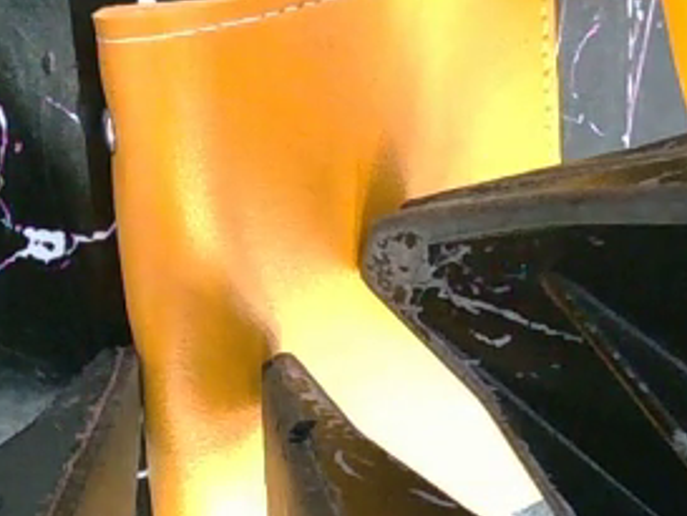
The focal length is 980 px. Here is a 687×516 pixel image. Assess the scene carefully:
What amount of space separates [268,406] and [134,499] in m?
0.026

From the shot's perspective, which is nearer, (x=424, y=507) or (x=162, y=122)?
(x=424, y=507)

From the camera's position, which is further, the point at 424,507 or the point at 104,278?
the point at 104,278

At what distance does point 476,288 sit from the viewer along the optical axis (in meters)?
0.131

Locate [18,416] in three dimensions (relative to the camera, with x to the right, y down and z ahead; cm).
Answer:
(-4.8, 2.4, 14.1)

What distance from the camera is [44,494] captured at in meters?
0.087

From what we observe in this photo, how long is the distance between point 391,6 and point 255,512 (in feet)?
0.267

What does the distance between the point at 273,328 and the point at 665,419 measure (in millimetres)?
58

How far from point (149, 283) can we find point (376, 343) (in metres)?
0.041

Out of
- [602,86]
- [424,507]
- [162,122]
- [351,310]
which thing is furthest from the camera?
[602,86]

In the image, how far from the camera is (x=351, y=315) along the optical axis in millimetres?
154

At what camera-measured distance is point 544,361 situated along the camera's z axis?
0.126 m

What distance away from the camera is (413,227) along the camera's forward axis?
135 millimetres

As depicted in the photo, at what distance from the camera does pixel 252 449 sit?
153 millimetres

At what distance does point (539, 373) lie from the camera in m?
0.128

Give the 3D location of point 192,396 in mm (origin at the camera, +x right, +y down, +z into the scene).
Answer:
(-22, 20, 143)

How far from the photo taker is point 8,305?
135mm

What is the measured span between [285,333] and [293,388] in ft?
0.070

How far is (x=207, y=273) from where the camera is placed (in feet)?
0.447

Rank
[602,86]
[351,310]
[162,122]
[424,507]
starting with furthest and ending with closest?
[602,86], [351,310], [162,122], [424,507]

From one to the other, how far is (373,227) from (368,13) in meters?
0.031

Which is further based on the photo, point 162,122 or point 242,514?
point 242,514

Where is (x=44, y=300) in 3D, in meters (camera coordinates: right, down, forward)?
(-0.043, 0.006, 0.137)
